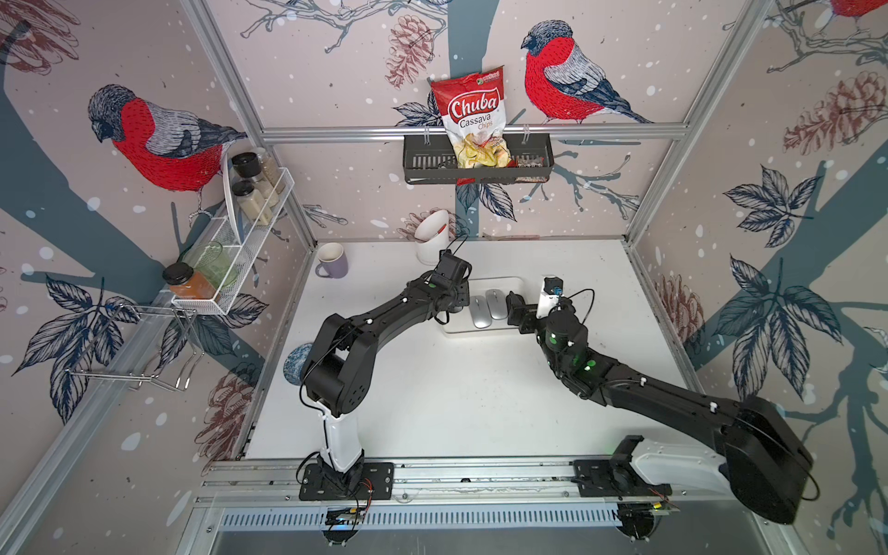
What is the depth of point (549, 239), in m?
1.261
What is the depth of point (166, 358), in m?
0.669
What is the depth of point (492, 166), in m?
0.885
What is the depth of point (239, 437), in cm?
85.2
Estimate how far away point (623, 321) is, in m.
1.017
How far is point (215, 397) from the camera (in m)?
0.791
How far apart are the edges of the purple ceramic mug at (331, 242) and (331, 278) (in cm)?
11.5
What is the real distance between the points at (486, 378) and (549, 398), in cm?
16.8
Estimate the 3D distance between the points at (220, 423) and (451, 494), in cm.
56.7
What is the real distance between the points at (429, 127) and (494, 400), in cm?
76.2
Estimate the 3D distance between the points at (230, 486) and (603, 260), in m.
1.215
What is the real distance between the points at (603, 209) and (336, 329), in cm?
105.0
